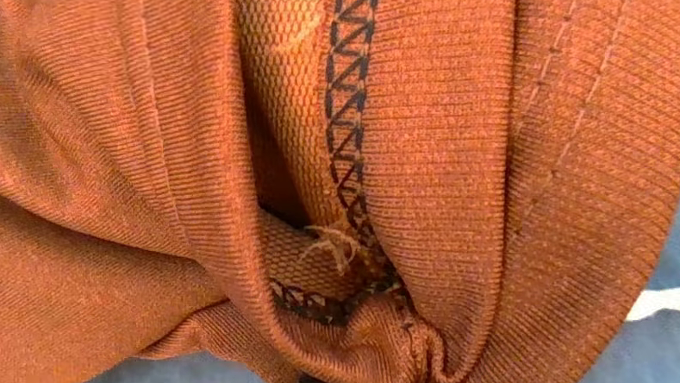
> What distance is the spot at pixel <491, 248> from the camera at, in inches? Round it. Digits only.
3
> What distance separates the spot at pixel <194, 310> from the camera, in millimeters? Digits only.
118
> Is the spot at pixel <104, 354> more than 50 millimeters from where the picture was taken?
Yes.
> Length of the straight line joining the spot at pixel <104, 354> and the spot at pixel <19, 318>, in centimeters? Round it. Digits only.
2
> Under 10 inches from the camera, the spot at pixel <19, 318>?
Yes.
